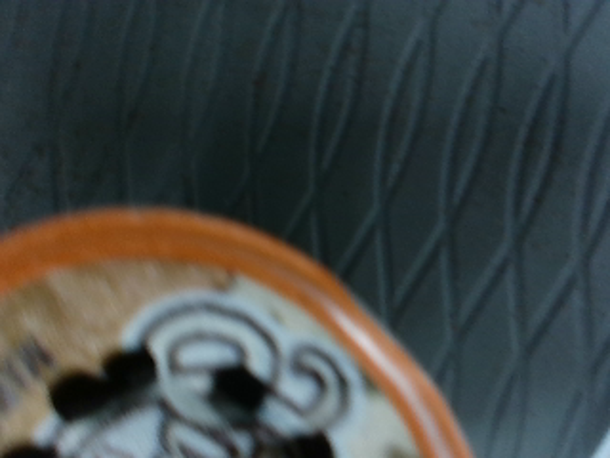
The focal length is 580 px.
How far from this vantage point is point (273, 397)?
4.5 centimetres

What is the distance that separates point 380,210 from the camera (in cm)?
8.6

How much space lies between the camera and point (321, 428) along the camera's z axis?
4.5 cm

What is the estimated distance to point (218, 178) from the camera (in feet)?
0.28

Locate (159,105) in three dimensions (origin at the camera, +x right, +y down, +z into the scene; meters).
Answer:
(-0.023, -0.018, 0.086)

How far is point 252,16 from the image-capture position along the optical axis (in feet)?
0.28

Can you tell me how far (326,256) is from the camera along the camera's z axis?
8.7 cm

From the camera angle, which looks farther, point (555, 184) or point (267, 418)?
point (555, 184)

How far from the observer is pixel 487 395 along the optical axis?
8.7cm

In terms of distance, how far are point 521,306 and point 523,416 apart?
0.054 feet

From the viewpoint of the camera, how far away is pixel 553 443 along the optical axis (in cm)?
8.8

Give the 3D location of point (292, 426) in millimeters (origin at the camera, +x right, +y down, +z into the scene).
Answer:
(-2, 15, 45)

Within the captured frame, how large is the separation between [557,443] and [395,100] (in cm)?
5.6

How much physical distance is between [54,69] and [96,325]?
55mm

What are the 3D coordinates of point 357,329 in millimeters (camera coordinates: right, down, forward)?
(3, 7, 42)

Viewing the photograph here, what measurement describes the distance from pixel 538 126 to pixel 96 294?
6.7 cm

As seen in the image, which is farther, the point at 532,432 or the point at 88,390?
the point at 532,432

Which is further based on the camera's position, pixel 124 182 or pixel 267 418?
pixel 124 182

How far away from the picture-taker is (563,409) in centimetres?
8.7
